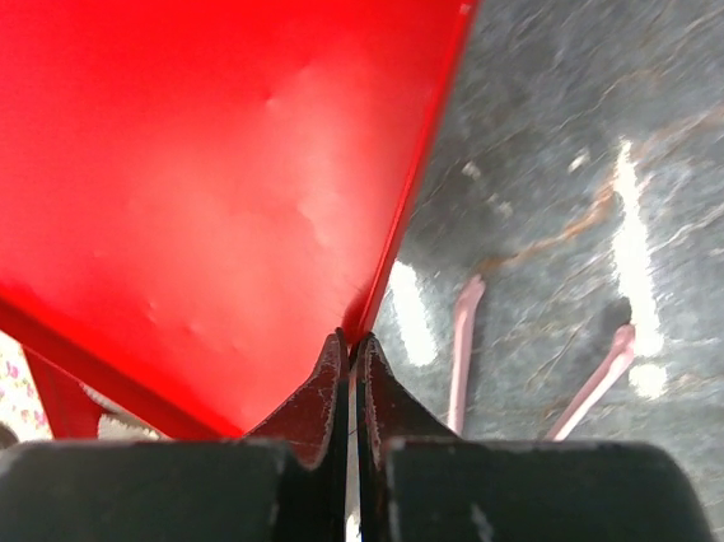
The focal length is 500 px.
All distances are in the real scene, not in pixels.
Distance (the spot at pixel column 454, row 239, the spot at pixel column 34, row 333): 19.9 cm
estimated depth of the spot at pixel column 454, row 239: 25.3 cm
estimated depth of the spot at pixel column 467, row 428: 29.0 cm
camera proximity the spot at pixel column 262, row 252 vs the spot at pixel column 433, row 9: the spot at pixel column 433, row 9
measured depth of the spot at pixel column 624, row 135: 20.9 cm
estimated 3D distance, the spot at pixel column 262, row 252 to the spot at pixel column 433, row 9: 8.8 cm
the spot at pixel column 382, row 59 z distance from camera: 13.0 cm
